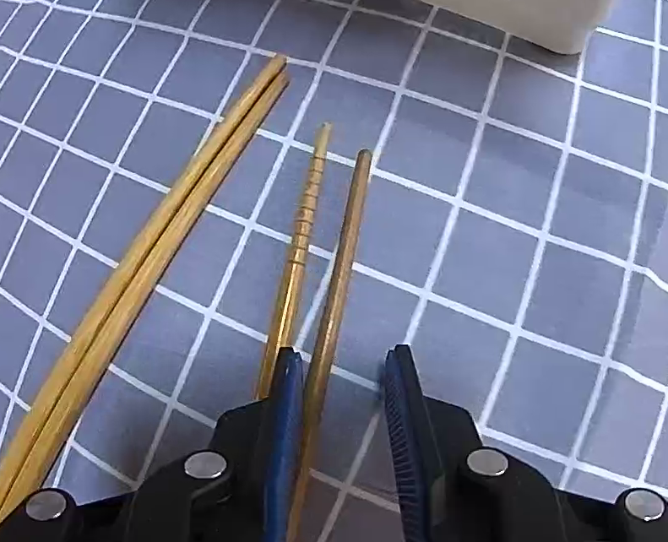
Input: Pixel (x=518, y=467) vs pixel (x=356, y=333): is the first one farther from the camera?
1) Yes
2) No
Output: 2) No
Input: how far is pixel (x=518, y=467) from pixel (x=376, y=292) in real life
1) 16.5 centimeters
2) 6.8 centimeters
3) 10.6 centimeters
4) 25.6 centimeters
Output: 2) 6.8 centimeters
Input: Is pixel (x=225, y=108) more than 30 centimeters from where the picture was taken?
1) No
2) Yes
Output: 1) No
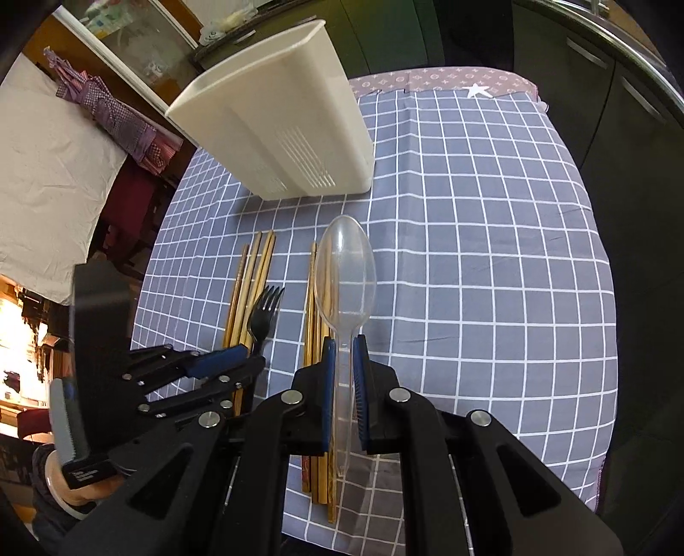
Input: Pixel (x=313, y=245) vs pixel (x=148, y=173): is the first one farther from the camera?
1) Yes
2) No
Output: 2) No
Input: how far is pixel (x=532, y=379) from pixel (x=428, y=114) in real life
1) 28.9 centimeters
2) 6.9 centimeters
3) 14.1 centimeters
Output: 1) 28.9 centimeters
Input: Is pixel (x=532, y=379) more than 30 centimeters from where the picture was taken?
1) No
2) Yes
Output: 1) No
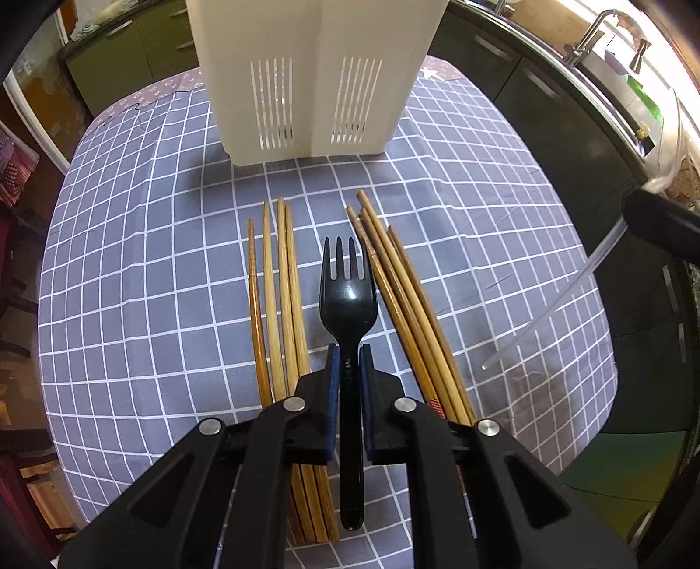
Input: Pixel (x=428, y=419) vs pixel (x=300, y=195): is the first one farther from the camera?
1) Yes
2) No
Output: 2) No
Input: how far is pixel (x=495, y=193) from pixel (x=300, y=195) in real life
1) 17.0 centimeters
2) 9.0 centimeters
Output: 1) 17.0 centimeters
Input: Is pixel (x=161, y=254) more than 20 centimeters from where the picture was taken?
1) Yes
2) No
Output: 2) No
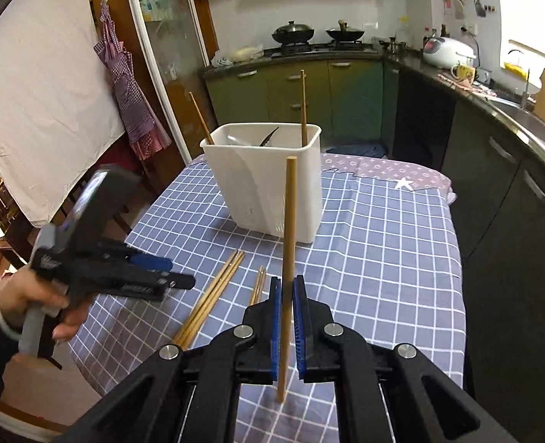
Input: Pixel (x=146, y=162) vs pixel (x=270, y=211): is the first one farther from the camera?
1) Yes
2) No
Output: 1) Yes
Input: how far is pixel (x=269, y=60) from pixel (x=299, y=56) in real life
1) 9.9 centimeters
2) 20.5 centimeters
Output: 2) 20.5 centimeters
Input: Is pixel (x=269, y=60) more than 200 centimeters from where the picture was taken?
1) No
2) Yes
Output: 1) No
